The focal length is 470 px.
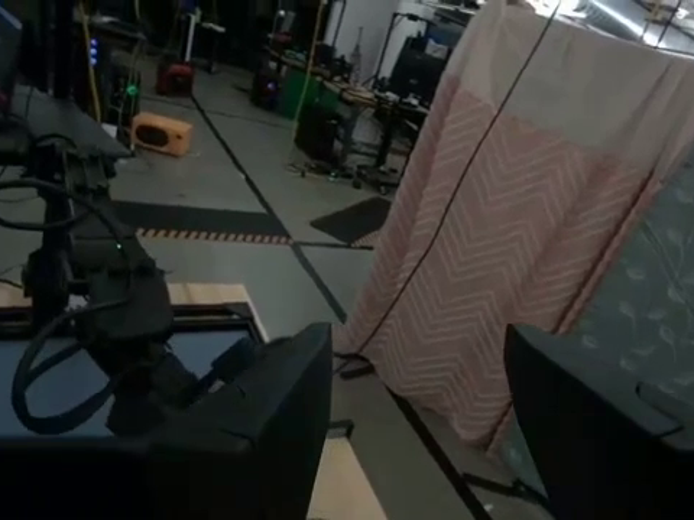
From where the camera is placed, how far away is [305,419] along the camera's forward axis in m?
0.085

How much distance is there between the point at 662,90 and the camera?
141.8cm

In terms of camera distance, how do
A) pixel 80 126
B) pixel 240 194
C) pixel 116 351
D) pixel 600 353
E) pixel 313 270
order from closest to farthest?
pixel 116 351, pixel 80 126, pixel 600 353, pixel 313 270, pixel 240 194

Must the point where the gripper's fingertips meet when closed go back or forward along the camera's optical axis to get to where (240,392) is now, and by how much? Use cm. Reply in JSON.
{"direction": "back", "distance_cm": 3.6}

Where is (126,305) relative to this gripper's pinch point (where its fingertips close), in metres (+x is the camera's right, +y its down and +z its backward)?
(-0.224, 0.024, -0.346)

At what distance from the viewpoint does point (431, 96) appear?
172.59 inches

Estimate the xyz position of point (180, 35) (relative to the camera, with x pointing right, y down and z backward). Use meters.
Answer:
(-1.943, -2.631, -5.623)

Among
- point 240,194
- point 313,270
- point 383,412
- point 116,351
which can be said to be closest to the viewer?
point 116,351

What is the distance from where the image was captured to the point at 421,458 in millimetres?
1916

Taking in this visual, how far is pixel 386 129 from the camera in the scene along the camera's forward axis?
465.4cm

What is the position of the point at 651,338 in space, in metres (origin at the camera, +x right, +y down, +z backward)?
(1.027, 0.266, -1.508)

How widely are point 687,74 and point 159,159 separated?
3531 millimetres

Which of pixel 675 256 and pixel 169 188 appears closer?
pixel 675 256

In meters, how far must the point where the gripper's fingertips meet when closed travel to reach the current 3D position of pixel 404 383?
2.136

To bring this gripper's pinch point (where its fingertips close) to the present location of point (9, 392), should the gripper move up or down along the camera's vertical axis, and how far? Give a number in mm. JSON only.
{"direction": "down", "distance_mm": 186}

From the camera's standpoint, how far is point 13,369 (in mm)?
797

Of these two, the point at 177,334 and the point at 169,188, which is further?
the point at 169,188

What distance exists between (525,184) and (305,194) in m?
2.643

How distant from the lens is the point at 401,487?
177.2cm

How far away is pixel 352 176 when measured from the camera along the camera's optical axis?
15.706 ft

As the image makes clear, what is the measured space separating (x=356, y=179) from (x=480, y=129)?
3.078 meters

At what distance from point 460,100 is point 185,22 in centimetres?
491.5

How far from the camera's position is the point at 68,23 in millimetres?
1330

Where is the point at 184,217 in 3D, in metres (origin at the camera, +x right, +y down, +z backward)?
(-1.050, -0.277, -3.133)

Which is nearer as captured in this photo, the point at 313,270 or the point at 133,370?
the point at 133,370

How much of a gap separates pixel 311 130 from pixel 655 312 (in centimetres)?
402.1

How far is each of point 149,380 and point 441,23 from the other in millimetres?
5102
